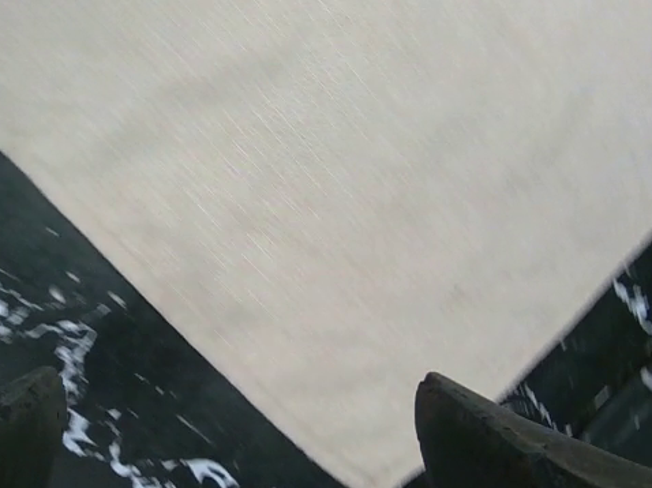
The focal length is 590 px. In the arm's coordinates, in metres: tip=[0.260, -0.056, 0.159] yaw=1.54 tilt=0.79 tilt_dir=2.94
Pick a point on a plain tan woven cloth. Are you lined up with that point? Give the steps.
Plain tan woven cloth: at (367, 160)
Where the gripper would land, going straight down: (190, 314)
Offset right in the image: about 0.090 m
Offset up in the image: about 0.078 m
Image right, in the arm's axes = (cos(yaw), sin(yaw)) = (cos(1.54), sin(1.54)) = (0.031, 1.000)
Image up, in the arm's axes = (-sin(yaw), cos(yaw)) = (-1.000, 0.031)
Move = offset right * image right + offset up * image up = 0.090 * (0.031, 1.000) + 0.078 * (-1.000, 0.031) = (-0.075, 0.092) m
New position = tip + move = (0.260, -0.056) + (-0.075, 0.092) = (0.185, 0.036) m
Length of the move = sqrt((-0.075)^2 + 0.092^2) = 0.119 m
Lined up (within 0.02 m)? 0.119 >= 0.02, so no
